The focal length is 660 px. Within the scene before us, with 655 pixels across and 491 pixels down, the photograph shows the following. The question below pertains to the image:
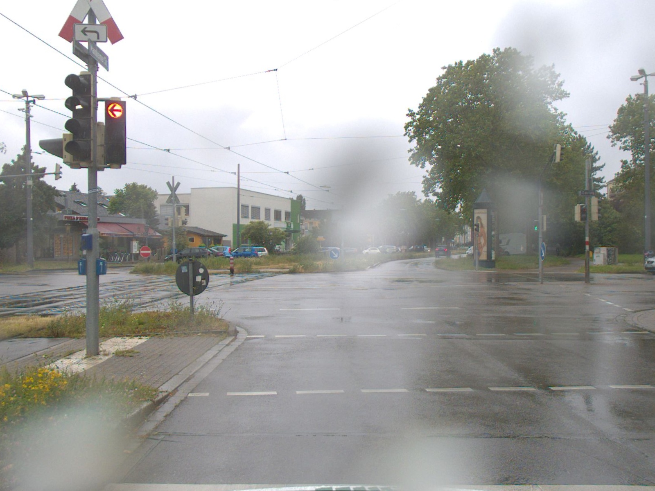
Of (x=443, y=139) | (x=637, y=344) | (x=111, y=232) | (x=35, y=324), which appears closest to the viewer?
(x=637, y=344)

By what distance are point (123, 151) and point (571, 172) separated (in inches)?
1913

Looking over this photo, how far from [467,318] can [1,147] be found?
46.1m

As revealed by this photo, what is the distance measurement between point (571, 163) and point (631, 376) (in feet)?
156

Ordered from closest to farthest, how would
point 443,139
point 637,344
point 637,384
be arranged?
point 637,384, point 637,344, point 443,139

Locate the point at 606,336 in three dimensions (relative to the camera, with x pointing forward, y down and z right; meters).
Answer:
(11.31, 1.49, 4.79)

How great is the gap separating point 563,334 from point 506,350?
2139 mm

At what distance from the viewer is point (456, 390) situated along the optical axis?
6.99 m

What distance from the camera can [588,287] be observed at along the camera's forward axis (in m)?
21.6

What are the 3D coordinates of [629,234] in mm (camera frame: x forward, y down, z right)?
(67474, -1056, 30955)

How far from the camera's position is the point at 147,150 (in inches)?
359

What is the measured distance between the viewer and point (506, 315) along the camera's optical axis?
1413 cm

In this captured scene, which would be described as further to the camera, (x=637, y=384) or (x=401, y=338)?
(x=401, y=338)

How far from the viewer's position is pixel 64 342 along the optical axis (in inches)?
395

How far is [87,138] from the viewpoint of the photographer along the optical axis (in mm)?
8493

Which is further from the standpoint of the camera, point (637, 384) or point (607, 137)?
point (607, 137)

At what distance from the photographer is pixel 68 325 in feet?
35.4

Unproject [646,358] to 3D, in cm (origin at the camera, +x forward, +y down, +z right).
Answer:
(892, 146, 432)

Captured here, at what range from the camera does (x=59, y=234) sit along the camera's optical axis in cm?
5979

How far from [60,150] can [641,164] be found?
42.9m

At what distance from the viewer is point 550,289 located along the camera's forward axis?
68.2 ft

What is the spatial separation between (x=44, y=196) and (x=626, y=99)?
136 feet

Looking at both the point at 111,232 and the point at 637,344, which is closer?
the point at 637,344
